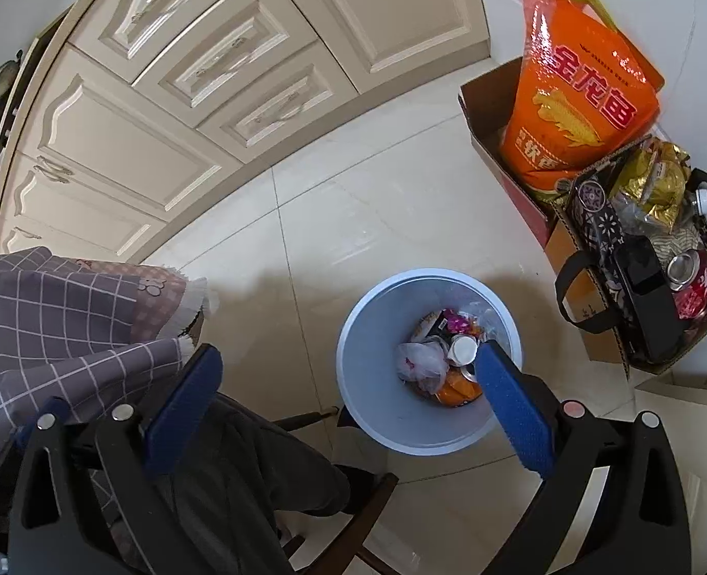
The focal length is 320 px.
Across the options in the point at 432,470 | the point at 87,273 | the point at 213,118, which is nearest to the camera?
the point at 87,273

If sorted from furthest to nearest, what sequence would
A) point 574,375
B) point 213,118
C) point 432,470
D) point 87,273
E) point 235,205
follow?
point 235,205 → point 213,118 → point 432,470 → point 574,375 → point 87,273

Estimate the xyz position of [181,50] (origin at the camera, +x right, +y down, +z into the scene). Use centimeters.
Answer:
(-37.1, -49.7, 45.8)

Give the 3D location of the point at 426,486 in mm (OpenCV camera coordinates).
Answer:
(159, 439, 582)

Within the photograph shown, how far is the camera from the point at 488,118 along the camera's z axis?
0.58 meters

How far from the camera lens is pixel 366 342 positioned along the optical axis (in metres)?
0.48

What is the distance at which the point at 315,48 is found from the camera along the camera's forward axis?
1.866ft

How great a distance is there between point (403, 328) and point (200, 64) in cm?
71.4

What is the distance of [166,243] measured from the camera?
112.9 centimetres

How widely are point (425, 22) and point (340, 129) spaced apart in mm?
407

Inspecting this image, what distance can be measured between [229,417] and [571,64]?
2.112 feet

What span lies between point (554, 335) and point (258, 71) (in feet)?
2.85

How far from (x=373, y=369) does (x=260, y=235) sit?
57.5 centimetres

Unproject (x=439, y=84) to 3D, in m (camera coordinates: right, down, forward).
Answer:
(0.250, -0.569, 0.742)

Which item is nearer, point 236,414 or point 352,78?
point 236,414

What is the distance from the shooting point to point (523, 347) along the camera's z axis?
22.22 inches

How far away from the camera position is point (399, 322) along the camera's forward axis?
56.0 centimetres

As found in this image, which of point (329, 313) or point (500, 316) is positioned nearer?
point (500, 316)

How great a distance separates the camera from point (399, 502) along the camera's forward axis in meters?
0.60

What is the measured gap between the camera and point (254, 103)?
67.4cm

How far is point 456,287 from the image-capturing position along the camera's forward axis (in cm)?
43.7

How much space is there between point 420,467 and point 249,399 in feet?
1.59

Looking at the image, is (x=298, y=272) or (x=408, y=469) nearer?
(x=408, y=469)
